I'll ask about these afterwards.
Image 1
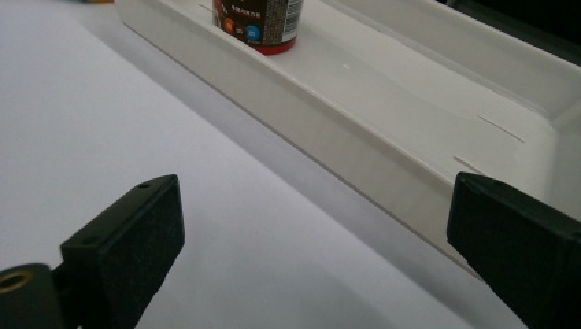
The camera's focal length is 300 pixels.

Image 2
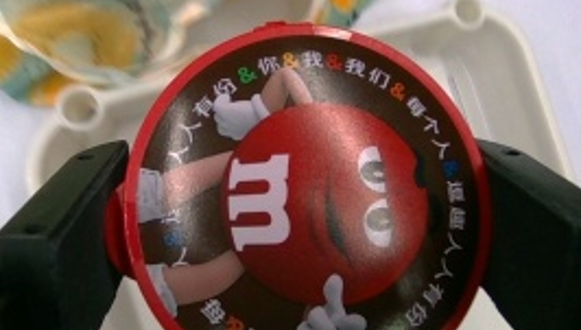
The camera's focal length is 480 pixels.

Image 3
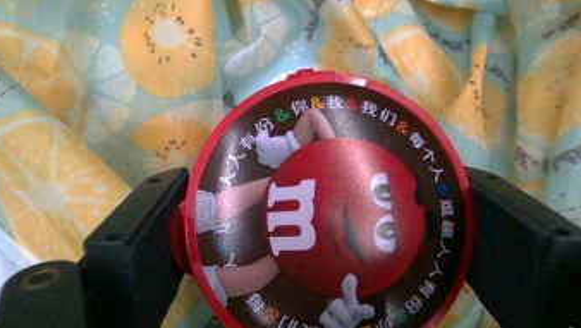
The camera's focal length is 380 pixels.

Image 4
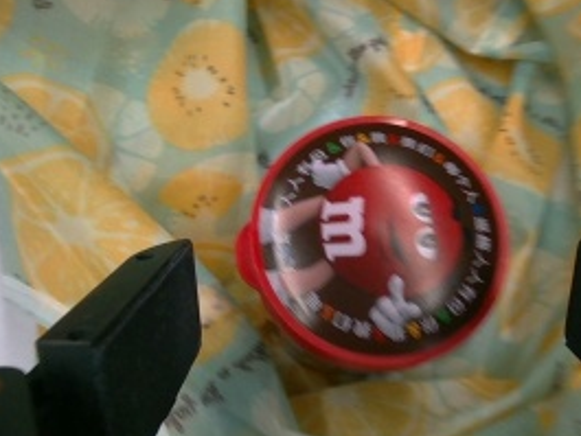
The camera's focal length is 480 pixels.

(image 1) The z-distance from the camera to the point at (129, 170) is 14 centimetres.
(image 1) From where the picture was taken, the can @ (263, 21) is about 20 centimetres away.
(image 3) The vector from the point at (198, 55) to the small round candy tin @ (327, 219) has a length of 9 centimetres.
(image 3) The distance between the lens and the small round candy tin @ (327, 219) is 8 centimetres.
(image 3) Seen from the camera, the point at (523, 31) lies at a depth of 16 centimetres.
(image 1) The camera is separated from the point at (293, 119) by 16 centimetres.
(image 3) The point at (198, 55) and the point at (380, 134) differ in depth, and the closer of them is the point at (380, 134).
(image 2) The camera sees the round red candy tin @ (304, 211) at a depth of 8 centimetres.
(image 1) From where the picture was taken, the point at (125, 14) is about 20 centimetres away.
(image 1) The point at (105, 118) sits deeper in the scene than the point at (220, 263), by 3 centimetres.
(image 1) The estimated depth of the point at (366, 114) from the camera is 20 centimetres.
